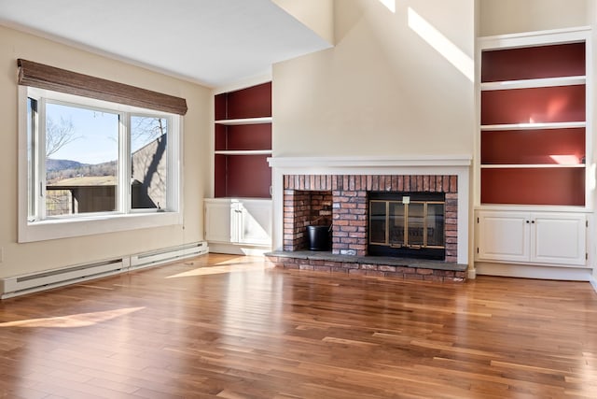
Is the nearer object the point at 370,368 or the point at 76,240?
the point at 370,368

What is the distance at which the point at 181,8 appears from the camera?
4.32 m

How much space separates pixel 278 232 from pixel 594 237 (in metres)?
3.43

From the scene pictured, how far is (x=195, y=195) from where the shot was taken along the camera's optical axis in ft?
22.9

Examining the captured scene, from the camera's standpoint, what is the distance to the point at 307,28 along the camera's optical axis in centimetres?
534

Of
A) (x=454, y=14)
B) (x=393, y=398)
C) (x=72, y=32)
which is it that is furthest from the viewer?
(x=454, y=14)

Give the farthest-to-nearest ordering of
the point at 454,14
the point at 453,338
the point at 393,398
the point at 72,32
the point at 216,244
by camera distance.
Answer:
the point at 216,244, the point at 454,14, the point at 72,32, the point at 453,338, the point at 393,398

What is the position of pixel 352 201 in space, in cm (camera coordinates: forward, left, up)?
(602, -63, -2)

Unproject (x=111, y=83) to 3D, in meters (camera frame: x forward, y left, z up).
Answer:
(5.46, 1.99, 1.23)

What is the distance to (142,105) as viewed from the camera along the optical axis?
233 inches

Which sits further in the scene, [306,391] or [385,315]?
[385,315]

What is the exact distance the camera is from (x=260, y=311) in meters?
4.05

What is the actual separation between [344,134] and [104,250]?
9.84ft

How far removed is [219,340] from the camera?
3.32 metres

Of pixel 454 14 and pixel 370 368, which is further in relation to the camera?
pixel 454 14

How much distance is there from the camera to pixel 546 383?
8.68 ft

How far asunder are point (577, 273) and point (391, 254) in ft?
6.34

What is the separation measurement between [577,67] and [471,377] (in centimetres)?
434

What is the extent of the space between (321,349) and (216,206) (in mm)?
4168

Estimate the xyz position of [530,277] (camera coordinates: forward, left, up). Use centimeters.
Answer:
(546, -247, -83)

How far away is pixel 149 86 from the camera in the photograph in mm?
6070

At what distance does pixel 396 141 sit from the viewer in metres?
5.77

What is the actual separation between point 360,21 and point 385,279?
9.68 feet
